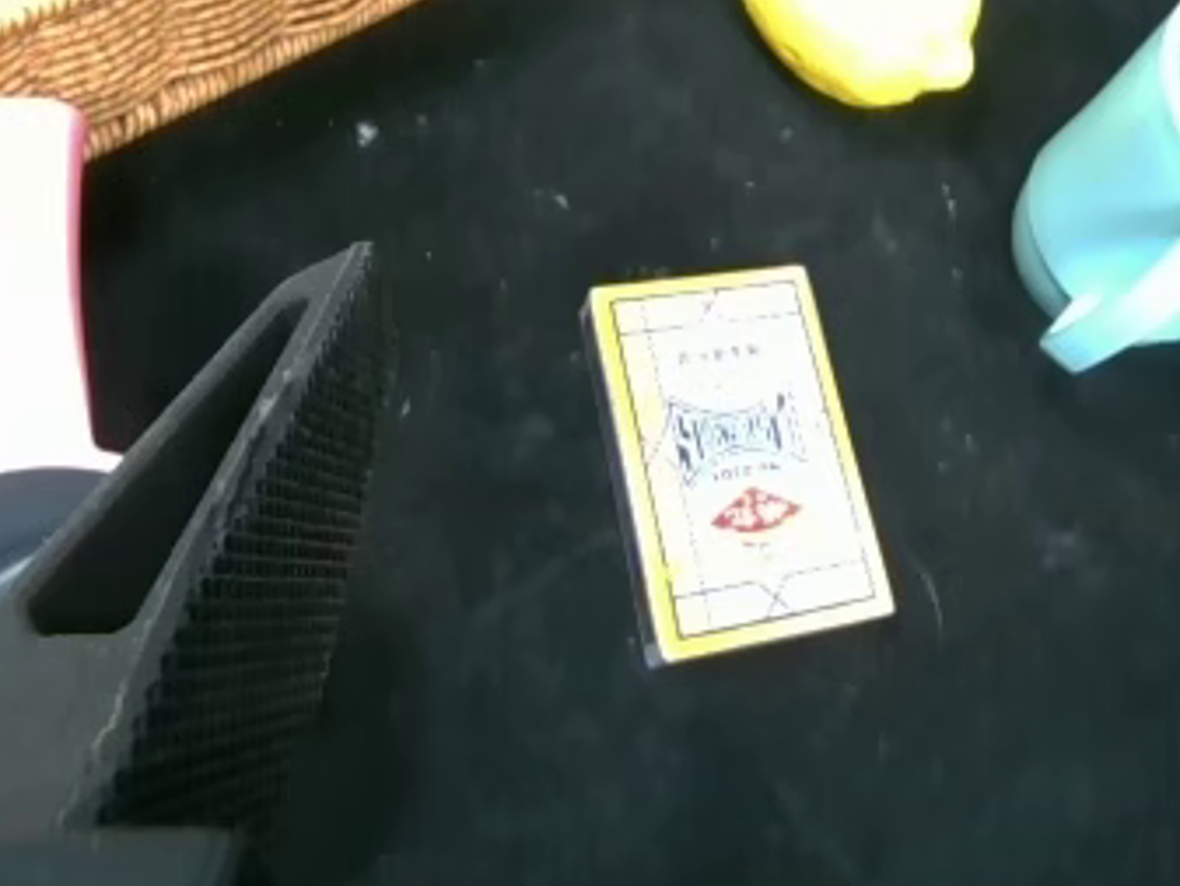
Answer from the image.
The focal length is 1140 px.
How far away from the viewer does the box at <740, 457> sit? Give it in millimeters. 291
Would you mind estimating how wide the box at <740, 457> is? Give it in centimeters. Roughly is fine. 6
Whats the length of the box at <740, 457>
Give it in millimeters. 98
